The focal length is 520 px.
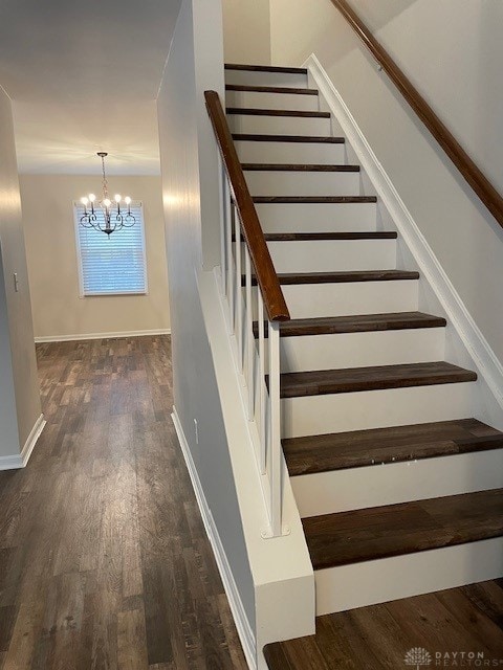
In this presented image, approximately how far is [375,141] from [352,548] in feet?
7.29

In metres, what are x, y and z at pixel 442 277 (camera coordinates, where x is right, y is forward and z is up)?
(0.88, 2.39, 0.26)

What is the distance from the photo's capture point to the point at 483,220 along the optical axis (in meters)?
2.12

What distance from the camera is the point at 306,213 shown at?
2.81 metres

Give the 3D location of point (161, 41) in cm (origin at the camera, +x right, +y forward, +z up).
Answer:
(-47, 271, 154)

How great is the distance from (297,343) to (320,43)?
2.51 meters

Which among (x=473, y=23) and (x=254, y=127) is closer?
(x=473, y=23)

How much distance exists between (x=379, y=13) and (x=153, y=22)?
4.07 ft

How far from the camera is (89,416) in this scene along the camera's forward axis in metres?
4.36

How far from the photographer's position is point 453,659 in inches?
56.4

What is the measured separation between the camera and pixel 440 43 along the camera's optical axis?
7.61 feet

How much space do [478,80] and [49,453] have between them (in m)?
3.30

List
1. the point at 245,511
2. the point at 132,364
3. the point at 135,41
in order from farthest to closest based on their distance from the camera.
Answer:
the point at 132,364 > the point at 135,41 > the point at 245,511

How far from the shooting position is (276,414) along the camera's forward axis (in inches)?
58.6

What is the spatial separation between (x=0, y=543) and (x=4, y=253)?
172 cm

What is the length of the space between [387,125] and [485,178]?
93 cm

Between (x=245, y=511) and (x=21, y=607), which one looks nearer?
(x=245, y=511)

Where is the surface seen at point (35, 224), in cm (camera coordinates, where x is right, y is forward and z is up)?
(-317, 758, 162)

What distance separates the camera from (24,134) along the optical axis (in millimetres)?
4641

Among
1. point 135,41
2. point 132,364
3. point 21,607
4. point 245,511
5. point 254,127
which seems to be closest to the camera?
point 245,511

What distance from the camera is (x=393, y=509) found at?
6.14 ft

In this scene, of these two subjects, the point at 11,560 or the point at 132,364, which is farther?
the point at 132,364

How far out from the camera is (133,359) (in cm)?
652
